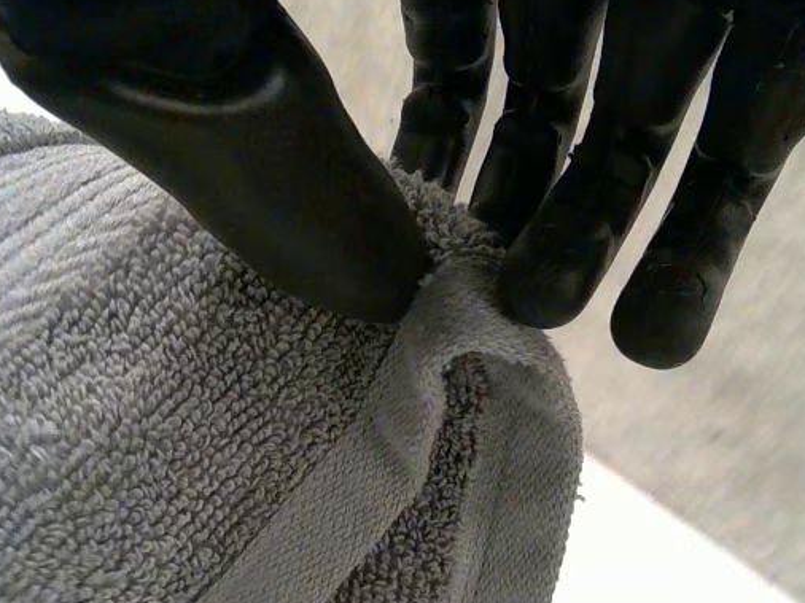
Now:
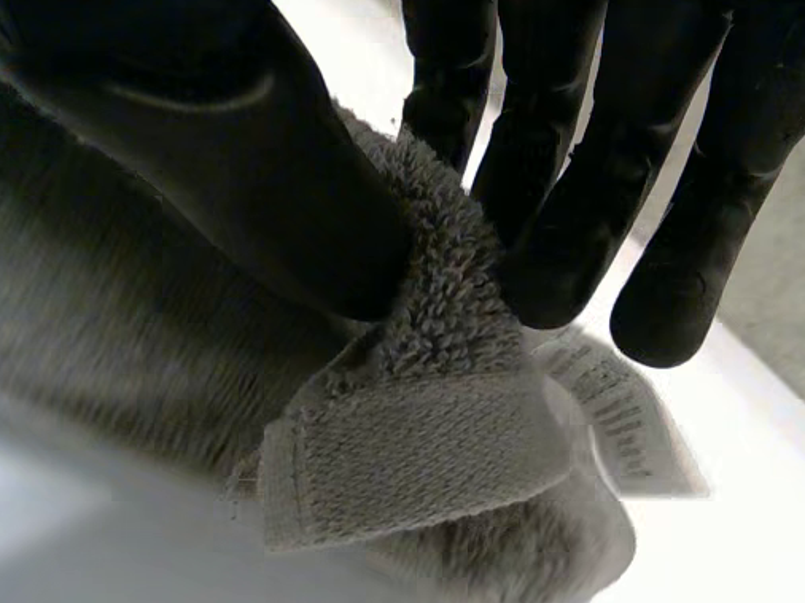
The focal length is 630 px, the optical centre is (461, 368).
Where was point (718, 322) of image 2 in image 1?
[630, 487]
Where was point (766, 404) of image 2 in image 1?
[670, 580]
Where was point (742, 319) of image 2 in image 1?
[650, 482]
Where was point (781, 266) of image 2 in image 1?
[672, 434]
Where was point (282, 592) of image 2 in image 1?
out of view
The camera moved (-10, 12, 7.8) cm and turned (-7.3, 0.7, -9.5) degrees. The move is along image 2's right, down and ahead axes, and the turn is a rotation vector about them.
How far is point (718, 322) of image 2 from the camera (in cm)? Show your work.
Match in image 1: (630, 487)
Lens distortion: small
Corrected for the turn = (630, 487) rotated by (7.3, -0.7, 9.5) degrees = (604, 430)
Parallax in x = 604 - 718 = -114 px
Pixels from centre = 604 - 461 = 143 px
Depth = (focal length · move right - pixels from centre · move ahead) / parallax = (630 · (-10) - 143 · 7.8) / (-114) = (-6300 - 1115.4) / (-114) = -7415.4 / (-114) = 65.0 cm
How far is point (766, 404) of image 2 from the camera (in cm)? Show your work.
Match in image 1: (670, 580)
Lens distortion: small
Corrected for the turn = (670, 580) rotated by (7.3, -0.7, 9.5) degrees = (624, 523)
Parallax in x = 624 - 766 = -142 px
Pixels from centre = 624 - 461 = 163 px
Depth = (focal length · move right - pixels from centre · move ahead) / parallax = (630 · (-10) - 163 · 7.8) / (-142) = (-6300 - 1271.4) / (-142) = -7571.4 / (-142) = 53.3 cm
